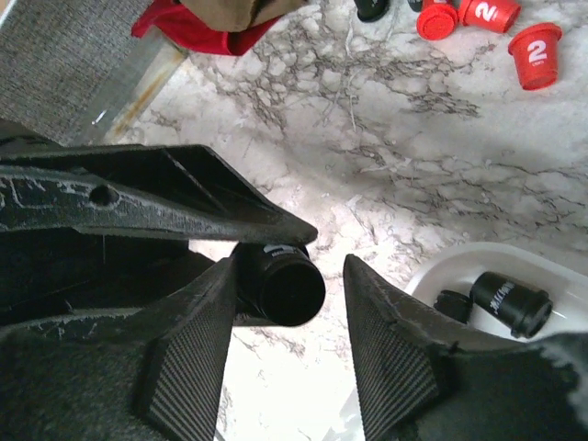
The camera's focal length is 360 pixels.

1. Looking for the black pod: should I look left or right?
right
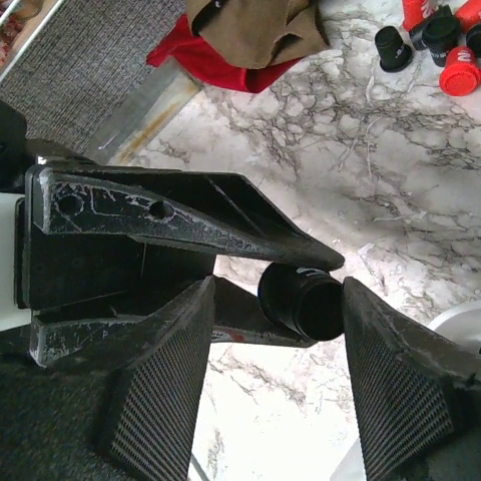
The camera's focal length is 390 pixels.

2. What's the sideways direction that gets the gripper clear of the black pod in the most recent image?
left
